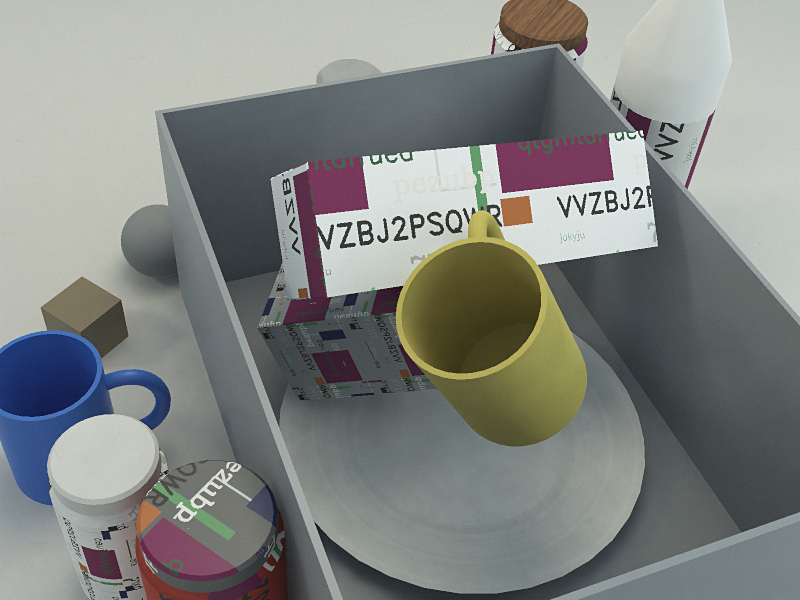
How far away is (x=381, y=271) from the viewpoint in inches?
21.55

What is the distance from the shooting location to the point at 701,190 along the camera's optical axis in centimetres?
90.0

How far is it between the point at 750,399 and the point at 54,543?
440 millimetres

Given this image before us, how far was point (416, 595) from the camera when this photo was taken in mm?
607

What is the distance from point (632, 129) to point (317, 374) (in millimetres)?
268

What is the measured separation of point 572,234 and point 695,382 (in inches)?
5.77

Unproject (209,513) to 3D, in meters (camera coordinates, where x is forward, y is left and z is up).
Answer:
(0.487, 0.093, -0.104)

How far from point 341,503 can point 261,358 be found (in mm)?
143

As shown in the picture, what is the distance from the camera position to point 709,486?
2.215ft

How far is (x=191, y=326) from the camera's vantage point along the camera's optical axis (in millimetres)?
750

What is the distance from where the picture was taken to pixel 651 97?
70.3 cm

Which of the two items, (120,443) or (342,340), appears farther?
(342,340)

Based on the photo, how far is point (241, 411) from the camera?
57.7 centimetres

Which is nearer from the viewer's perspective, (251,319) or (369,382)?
(369,382)

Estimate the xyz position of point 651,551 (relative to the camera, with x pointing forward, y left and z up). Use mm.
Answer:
(638, -161, -161)

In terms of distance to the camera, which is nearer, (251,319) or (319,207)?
(319,207)

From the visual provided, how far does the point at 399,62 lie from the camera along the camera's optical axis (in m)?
1.014
